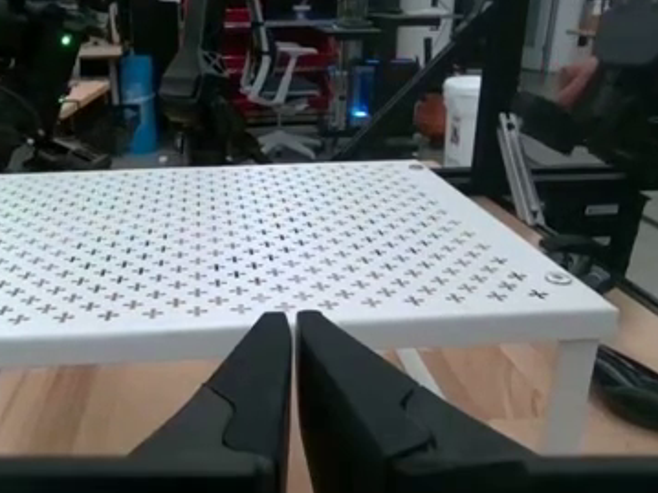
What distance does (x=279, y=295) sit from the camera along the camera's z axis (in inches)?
8.80

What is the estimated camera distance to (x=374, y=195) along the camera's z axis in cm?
34.1

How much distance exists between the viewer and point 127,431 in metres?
0.35

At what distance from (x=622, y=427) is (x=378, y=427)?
371mm

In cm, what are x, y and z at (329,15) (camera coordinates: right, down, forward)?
(-1.4, -185.1, 477.7)

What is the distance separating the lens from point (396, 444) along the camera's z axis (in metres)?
0.06

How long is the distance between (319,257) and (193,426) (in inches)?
7.71

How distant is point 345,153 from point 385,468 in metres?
0.71

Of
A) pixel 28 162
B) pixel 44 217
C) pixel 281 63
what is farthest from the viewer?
pixel 281 63

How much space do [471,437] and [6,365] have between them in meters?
0.17

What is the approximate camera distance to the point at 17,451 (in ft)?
1.08

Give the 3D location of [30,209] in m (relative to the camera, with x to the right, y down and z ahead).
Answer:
(-0.163, -0.020, 0.304)

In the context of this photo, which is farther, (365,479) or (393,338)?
(393,338)

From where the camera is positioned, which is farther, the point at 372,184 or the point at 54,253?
the point at 372,184

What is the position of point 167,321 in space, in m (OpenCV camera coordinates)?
(-0.056, 0.026, 0.202)

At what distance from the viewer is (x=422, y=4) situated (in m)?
3.85

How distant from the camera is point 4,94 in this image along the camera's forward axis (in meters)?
0.50

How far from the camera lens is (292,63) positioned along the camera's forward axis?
4168mm

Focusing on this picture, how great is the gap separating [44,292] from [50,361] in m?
0.04

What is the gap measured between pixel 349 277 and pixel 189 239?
0.267 feet

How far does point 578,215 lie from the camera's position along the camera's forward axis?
0.83 meters

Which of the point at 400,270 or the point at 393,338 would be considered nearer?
the point at 393,338

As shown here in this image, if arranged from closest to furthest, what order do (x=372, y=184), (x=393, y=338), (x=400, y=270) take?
(x=393, y=338)
(x=400, y=270)
(x=372, y=184)
